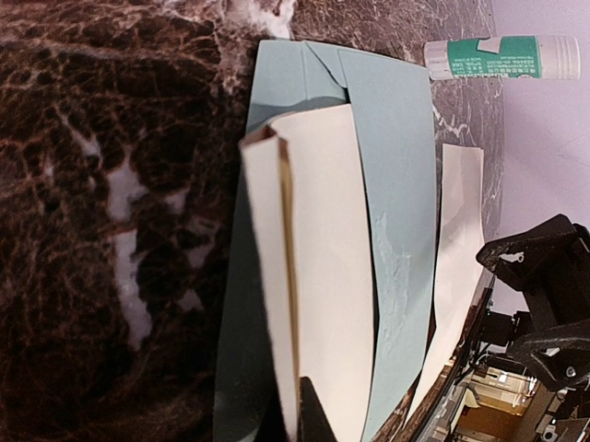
Operator: i need the depth for pixel x=221, y=143
(Unit: centimetres)
Robot: 6.9
Operator: Depth estimate for pixel x=257, y=342, please. (Unit: centimetres)
Robot: 8.5
Operator: How far from the camera would you say pixel x=186, y=96 is, in centimetres?
Robot: 6.0
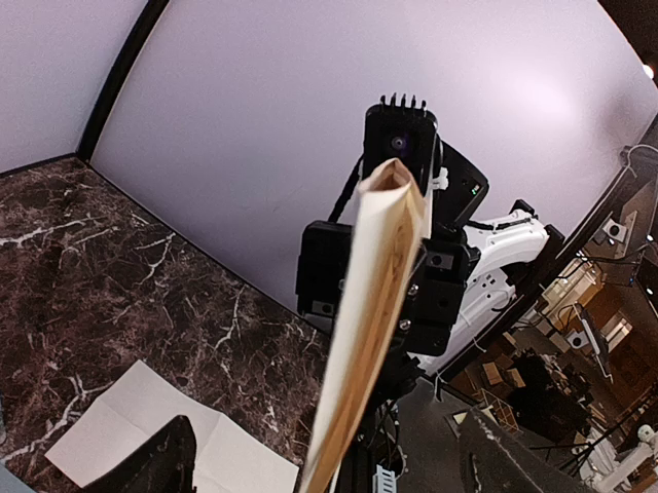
Operator: i need the depth for pixel x=235, y=467
(Unit: centimetres)
Robot: 35.1
Operator: Depth estimate for pixel x=64, y=26, please. (Unit: centimetres)
Robot: 39.0
Operator: How far from the camera would you say pixel x=331, y=14 is, in centimetres?
Robot: 55.1
